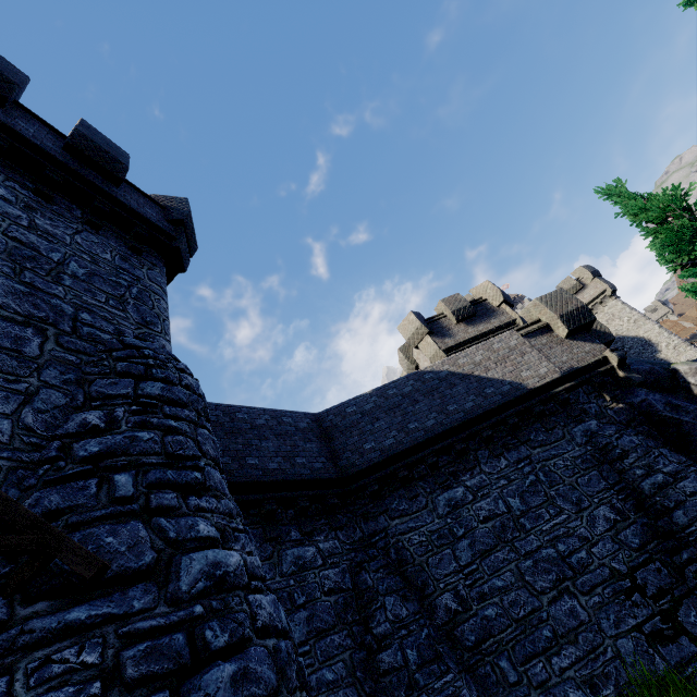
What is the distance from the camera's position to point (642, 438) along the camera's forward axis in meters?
10.2

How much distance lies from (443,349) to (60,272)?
16216mm

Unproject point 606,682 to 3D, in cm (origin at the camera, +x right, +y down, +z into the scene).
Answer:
(548, 710, 741)

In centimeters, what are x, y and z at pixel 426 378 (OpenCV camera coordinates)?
(282, 108, 1260)

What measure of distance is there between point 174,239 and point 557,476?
13.3m

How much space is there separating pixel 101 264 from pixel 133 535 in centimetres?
635

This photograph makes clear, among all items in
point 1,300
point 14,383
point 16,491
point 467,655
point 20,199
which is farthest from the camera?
point 467,655

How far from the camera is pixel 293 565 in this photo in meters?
8.16

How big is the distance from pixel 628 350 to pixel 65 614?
129 ft

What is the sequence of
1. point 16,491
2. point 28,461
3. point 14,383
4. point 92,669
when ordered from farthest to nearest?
point 14,383, point 28,461, point 16,491, point 92,669

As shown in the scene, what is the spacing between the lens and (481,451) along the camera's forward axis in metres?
11.1

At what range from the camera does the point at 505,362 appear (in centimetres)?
1262

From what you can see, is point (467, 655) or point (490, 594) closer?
point (467, 655)

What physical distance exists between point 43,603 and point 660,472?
12.8m

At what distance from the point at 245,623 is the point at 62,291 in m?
6.17

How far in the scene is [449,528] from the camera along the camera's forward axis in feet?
31.9

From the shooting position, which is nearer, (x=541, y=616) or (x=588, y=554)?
(x=541, y=616)

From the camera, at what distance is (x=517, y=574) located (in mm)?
8844

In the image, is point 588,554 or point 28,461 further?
point 588,554

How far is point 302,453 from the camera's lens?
34.0 feet

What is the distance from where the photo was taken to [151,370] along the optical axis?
6066 mm

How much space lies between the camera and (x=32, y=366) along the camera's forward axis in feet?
15.9

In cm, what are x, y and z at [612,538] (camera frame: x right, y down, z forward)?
(689, 495, 909)
